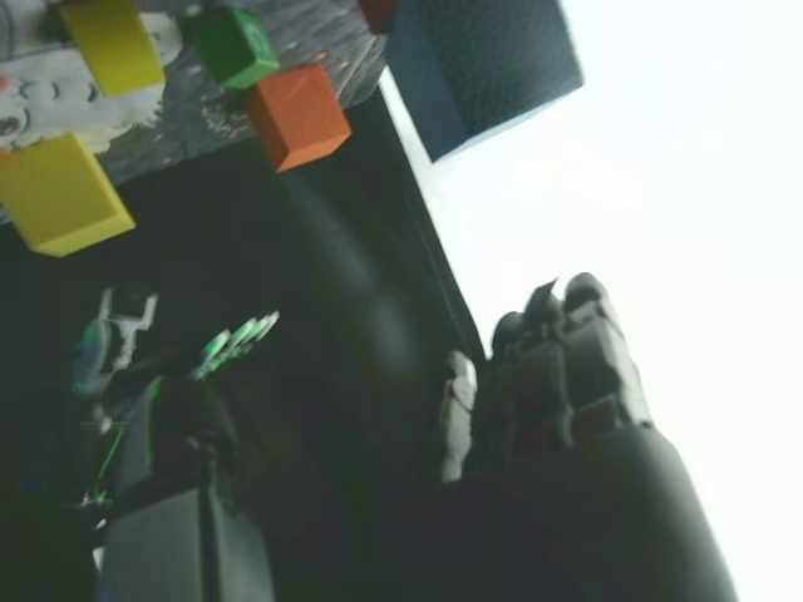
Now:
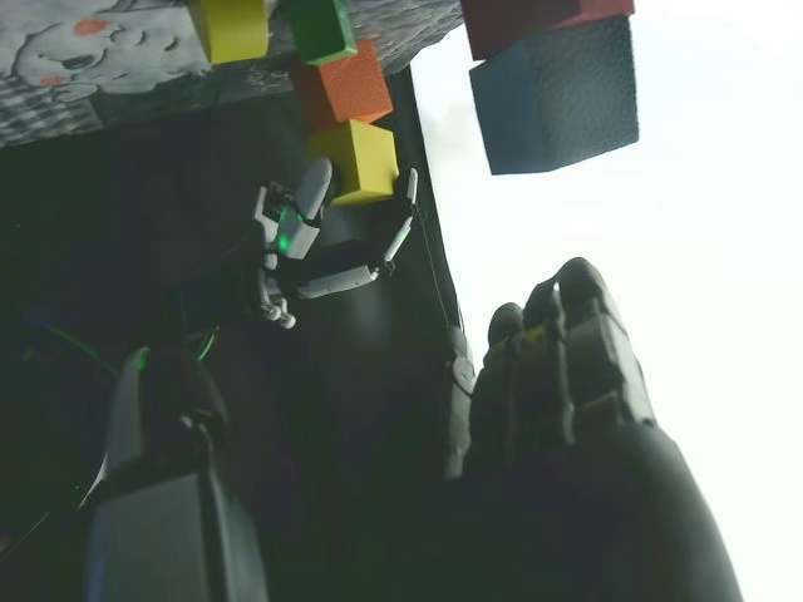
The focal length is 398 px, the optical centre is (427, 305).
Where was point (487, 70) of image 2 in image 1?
[393, 44]
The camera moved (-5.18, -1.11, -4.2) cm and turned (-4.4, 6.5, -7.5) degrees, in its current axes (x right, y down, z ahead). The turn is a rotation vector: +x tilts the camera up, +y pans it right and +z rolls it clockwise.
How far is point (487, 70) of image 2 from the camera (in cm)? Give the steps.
Match in image 1: (393, 44)
Lens distortion: small
Without the rotation = (393, 44) rotated by (4.4, -6.5, 7.5) degrees = (383, -11)
Parallax in x = 383 - 487 = -104 px
Pixels from centre = 383 - 427 = -44 px
Depth = (focal length * move right - pixels from centre * move ahead) / parallax = (398 * (-5.18) - (-44) * (-4.2)) / (-104) = (-2061.64 - 184.8) / (-104) = -2246.44 / (-104) = 21.6 cm
